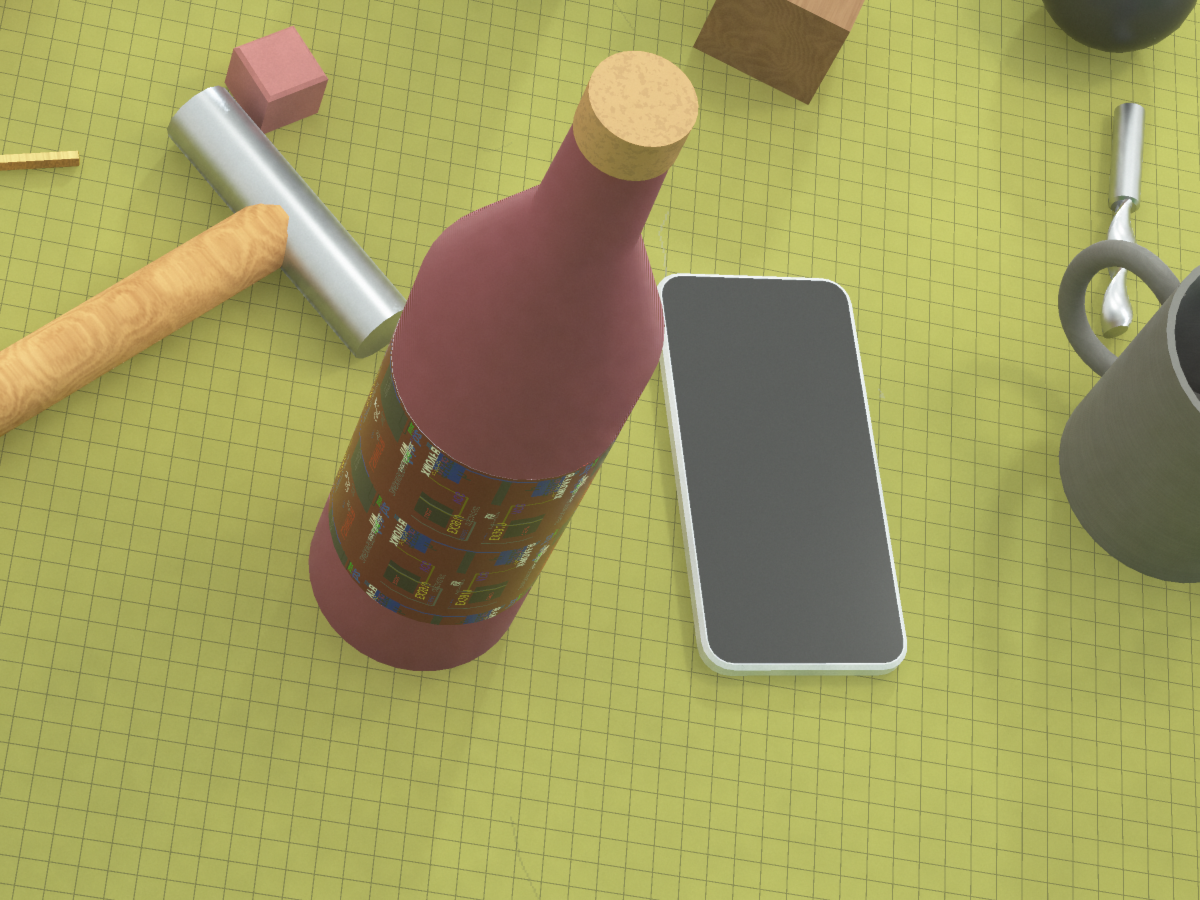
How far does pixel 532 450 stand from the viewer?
0.890 metres

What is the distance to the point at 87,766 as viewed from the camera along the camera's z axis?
3.248ft

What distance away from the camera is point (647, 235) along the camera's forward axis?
1141mm

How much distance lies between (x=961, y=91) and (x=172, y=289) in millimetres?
347

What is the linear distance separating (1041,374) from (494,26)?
250 millimetres

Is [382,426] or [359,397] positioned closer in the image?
[382,426]

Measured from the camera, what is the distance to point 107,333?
1.036 m

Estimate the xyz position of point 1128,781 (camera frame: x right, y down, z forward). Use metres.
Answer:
(0.190, 0.119, 1.087)

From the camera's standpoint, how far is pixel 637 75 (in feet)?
2.615

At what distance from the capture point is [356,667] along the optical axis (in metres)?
1.030

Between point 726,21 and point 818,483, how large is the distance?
192 millimetres

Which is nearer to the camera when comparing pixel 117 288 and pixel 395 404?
pixel 395 404

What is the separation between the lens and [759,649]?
1.064 meters

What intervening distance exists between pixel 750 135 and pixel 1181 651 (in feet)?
0.847

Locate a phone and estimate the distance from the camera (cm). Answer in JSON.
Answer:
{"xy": [778, 478], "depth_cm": 109.7}

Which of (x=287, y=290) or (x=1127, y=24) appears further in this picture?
(x=1127, y=24)

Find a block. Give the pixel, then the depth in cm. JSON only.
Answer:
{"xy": [276, 79], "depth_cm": 109.9}

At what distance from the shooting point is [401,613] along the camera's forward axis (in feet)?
3.273

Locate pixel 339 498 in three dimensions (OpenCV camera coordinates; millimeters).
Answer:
(-86, 16, 991)
